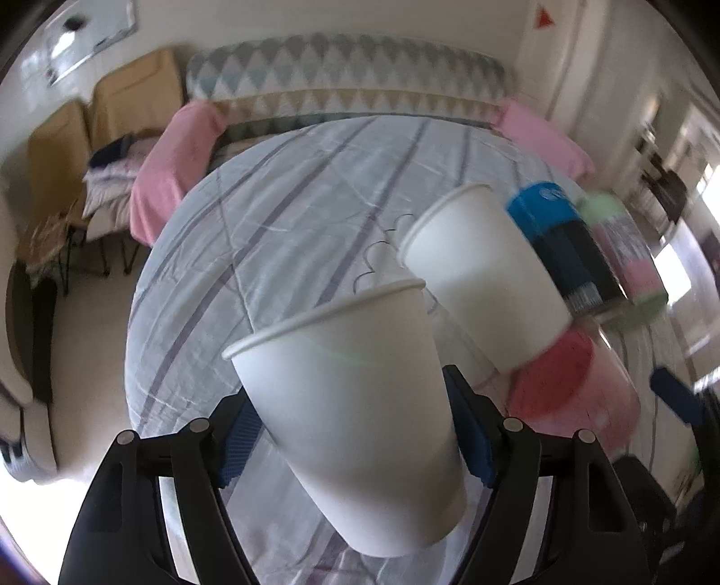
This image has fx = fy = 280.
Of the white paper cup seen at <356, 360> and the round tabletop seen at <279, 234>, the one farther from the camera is the round tabletop.
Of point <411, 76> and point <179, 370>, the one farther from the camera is point <411, 76>.
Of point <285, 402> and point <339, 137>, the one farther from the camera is point <339, 137>.
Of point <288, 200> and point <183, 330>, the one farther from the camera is point <288, 200>.
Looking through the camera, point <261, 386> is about 6.9 centimetres away.
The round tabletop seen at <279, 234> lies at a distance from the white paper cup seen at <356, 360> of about 14.7 centimetres.
